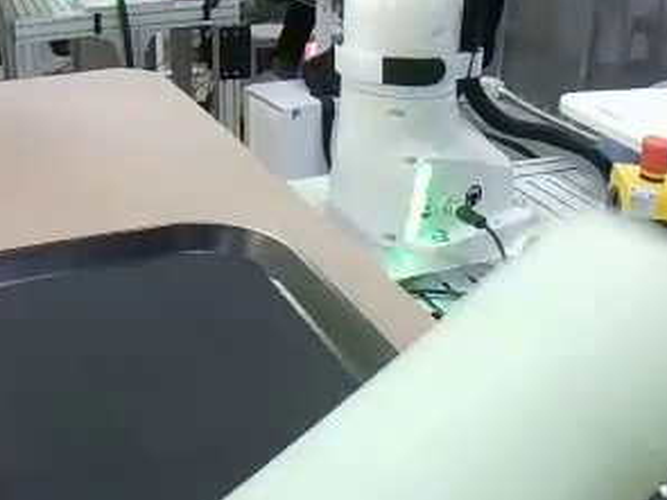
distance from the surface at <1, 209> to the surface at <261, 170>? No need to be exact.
As the crow flies, the surface at <1, 209> to the surface at <261, 170> is 18 cm.

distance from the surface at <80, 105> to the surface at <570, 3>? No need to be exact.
As the crow flies, the surface at <80, 105> to the surface at <570, 3> is 343 cm.

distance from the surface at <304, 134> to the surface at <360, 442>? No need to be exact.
As the crow flies, the surface at <304, 134> to the surface at <360, 442> is 191 cm.

